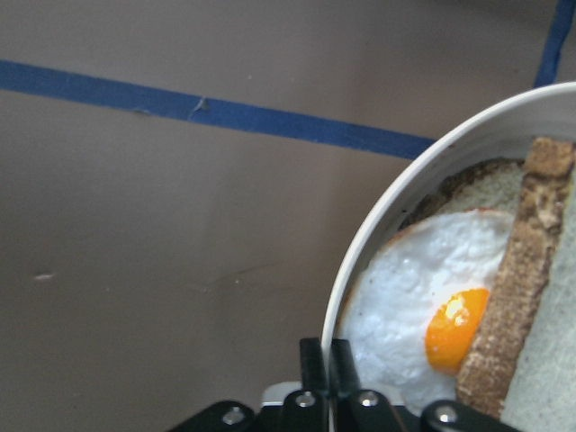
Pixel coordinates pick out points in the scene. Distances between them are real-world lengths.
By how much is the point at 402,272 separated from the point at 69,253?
129 millimetres

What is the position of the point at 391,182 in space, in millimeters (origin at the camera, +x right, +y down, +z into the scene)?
(43, -15, 178)

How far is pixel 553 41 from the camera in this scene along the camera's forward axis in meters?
0.174

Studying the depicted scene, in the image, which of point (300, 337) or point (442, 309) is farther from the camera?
point (300, 337)

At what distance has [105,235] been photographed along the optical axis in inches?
6.45

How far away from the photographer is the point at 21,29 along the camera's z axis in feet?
0.468

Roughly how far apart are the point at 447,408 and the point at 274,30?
136mm

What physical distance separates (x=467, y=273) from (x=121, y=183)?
135 mm

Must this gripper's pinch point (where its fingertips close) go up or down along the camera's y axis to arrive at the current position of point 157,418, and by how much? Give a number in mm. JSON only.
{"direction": "down", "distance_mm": 33}

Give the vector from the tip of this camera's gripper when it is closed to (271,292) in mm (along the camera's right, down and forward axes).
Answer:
(-21, -25, 21)

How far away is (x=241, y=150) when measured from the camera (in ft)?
0.540

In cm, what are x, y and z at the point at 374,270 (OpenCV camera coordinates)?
(3.2, 2.0, 15.6)

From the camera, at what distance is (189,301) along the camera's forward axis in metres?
0.176

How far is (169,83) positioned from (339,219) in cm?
8.6

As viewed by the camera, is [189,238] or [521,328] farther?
[189,238]

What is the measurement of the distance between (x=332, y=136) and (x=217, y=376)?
0.382ft

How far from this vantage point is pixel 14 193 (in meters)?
0.155

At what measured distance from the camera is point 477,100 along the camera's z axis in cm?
17.5

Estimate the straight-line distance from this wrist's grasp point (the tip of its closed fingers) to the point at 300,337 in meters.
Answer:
0.029

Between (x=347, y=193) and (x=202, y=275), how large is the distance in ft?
0.230

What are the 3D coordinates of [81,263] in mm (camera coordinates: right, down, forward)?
(-83, 18, 165)

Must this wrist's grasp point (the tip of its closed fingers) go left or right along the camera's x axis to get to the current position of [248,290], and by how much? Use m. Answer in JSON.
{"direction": "left", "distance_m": 0.030}

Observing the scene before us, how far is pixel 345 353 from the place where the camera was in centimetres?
14.4

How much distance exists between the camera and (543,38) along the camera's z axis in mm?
173
